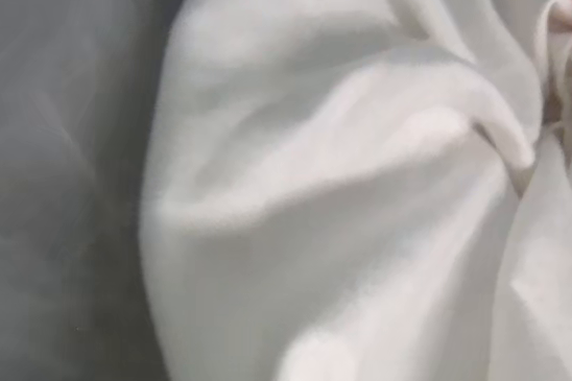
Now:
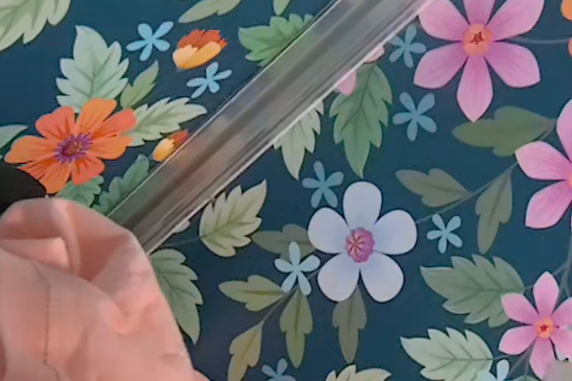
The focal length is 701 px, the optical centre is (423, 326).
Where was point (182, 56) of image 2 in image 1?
out of view
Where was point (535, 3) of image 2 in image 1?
out of view
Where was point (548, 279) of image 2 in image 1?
out of view
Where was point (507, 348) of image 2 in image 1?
out of view
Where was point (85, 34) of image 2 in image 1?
out of view
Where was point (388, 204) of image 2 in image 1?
out of view
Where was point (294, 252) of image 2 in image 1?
out of view
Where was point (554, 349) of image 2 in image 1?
out of view
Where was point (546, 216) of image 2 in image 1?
out of view
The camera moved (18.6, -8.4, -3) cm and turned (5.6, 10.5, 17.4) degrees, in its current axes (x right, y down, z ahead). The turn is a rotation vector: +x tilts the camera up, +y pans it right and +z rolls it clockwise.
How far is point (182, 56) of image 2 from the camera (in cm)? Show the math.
Same point in image 1: out of view, so can't triangulate
Depth by eye ≈ 45.6 cm
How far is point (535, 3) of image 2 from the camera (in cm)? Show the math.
Same point in image 1: out of view, so can't triangulate
Depth by eye ≈ 50.5 cm
